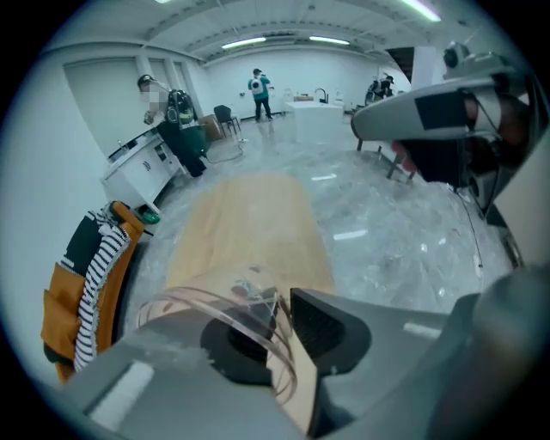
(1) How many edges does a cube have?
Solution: A cube has 12 edges.
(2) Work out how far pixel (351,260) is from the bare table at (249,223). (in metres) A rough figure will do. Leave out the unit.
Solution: 0.7
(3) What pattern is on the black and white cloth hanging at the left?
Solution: Stripes
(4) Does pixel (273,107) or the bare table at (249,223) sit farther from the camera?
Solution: pixel (273,107)
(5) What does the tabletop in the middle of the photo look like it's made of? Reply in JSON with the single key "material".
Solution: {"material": "wood"}
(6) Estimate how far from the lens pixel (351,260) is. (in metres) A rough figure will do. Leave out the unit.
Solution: 0.7
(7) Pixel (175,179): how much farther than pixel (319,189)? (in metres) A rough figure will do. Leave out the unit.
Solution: 0.6
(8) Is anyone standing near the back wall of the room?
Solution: Yes, a person is standing near the back wall.
